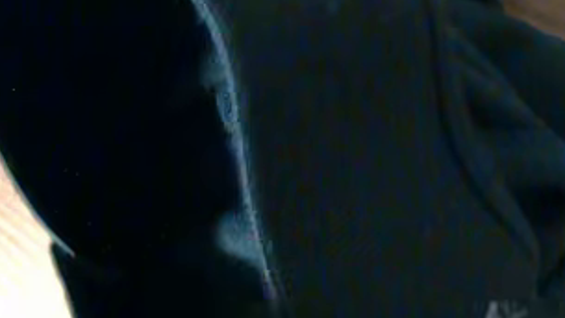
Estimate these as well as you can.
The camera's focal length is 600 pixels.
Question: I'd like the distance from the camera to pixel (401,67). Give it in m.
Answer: Somewhere near 0.103 m.

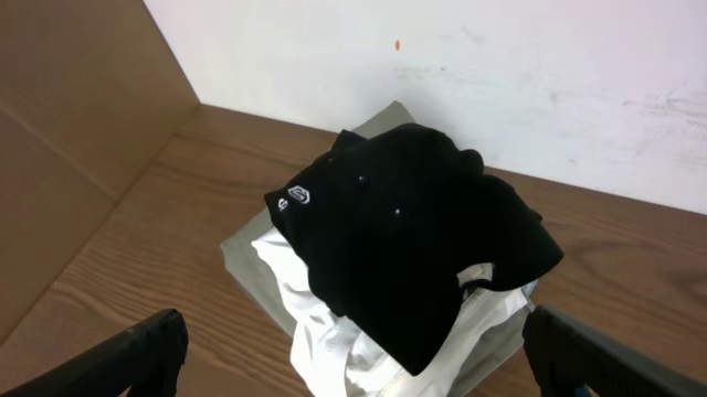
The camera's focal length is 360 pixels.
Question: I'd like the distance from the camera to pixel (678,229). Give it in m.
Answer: Somewhere near 0.438 m.

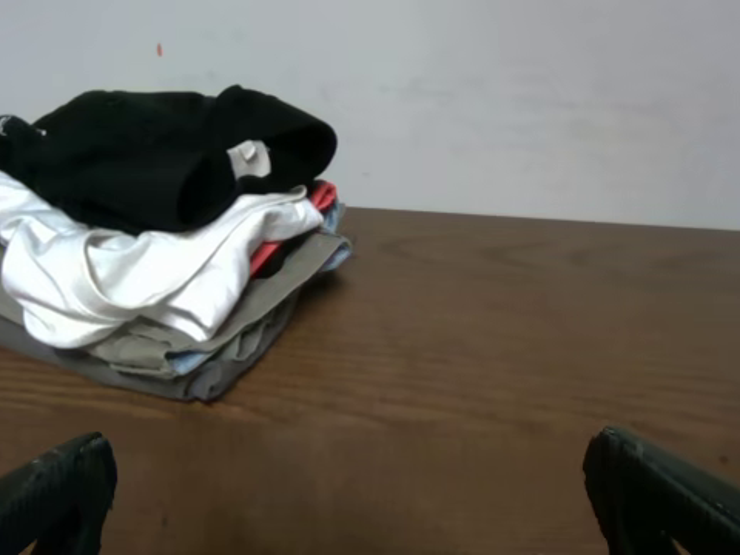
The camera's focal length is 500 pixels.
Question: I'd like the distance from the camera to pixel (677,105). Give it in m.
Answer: Somewhere near 0.580 m.

